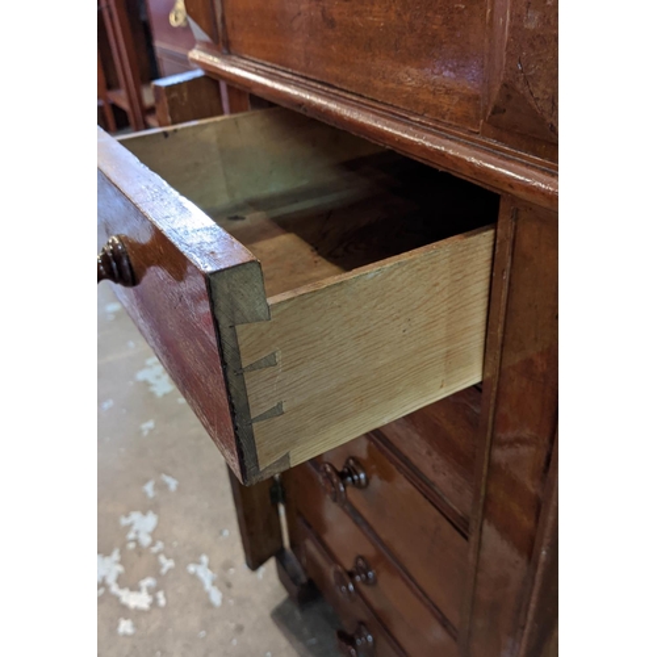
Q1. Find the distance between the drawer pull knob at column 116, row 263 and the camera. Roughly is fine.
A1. 71 cm

